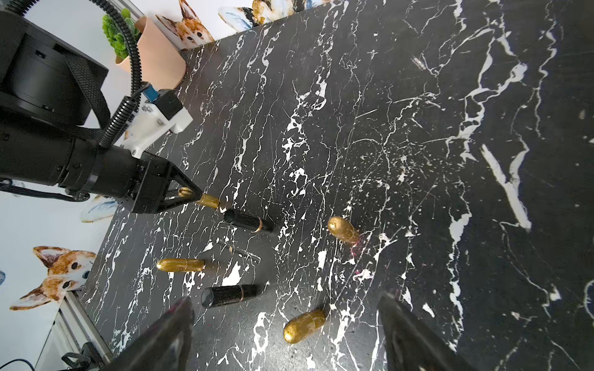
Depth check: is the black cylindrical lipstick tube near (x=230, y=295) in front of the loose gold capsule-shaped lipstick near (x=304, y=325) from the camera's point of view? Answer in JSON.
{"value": false}

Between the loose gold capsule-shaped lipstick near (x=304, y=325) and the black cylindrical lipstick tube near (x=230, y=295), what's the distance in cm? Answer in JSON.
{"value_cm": 9.7}

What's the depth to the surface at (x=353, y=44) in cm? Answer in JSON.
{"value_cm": 32.8}

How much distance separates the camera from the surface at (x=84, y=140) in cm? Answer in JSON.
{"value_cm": 20.1}

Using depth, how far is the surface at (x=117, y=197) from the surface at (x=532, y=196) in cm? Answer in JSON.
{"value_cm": 40.8}

